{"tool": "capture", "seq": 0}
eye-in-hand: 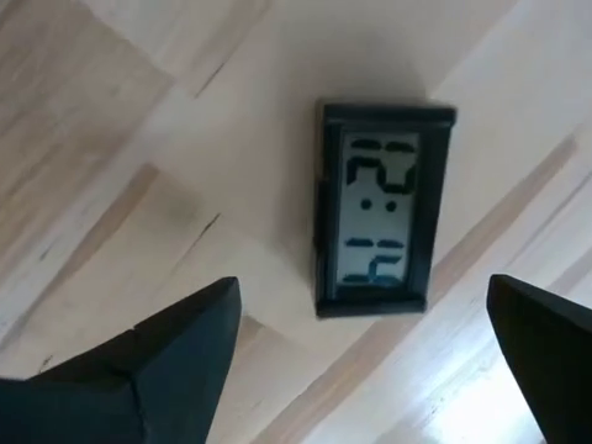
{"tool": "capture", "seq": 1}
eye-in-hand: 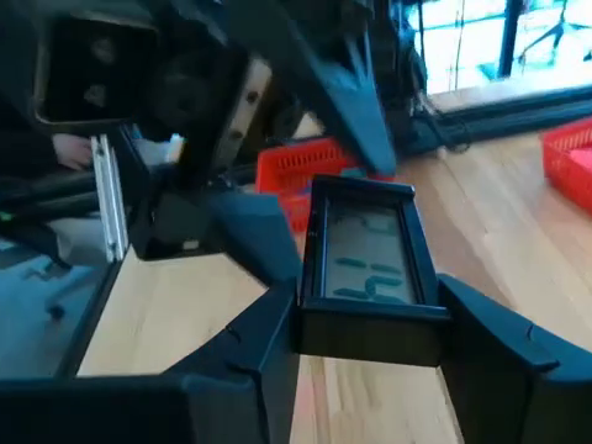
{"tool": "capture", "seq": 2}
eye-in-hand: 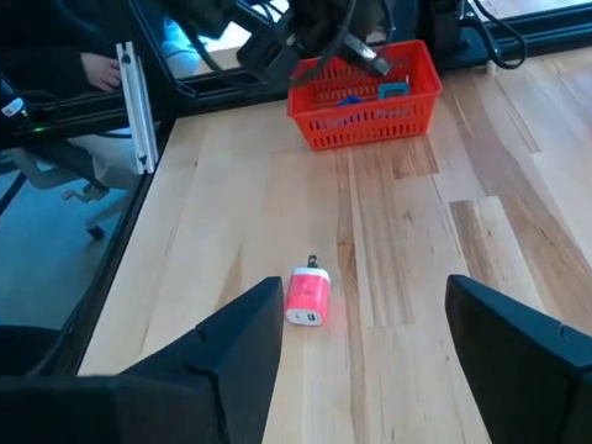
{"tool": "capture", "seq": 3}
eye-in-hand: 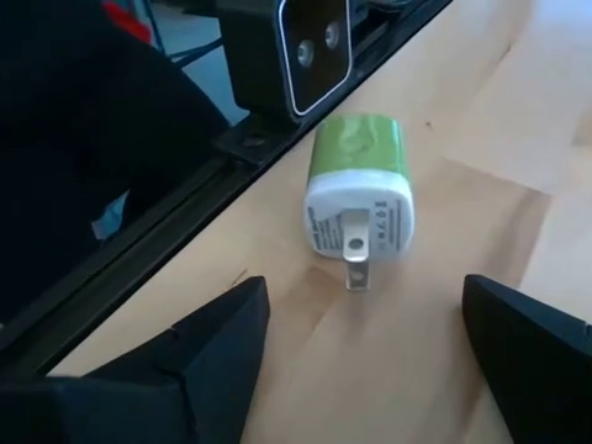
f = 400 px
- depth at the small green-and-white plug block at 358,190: 102 millimetres.
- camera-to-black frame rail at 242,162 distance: 150 millimetres.
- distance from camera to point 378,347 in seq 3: 100 millimetres.
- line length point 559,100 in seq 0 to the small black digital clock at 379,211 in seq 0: 67 millimetres.
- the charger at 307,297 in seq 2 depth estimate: 291 millimetres.
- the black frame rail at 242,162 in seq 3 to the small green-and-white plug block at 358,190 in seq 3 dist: 61 millimetres.
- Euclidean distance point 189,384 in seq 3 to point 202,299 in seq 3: 54 millimetres.
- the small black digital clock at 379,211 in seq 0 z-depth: 108 millimetres.
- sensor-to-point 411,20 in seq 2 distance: 496 millimetres.
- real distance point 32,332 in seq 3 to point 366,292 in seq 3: 91 millimetres.
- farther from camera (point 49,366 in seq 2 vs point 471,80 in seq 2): Point 471,80 in seq 2.
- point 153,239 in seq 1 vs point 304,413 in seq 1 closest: Point 153,239 in seq 1.
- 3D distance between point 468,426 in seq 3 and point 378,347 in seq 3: 27 millimetres.
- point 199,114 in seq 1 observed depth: 180 millimetres.
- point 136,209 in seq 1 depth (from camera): 578 millimetres.
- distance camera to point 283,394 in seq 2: 279 millimetres.
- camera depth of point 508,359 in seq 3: 80 millimetres.
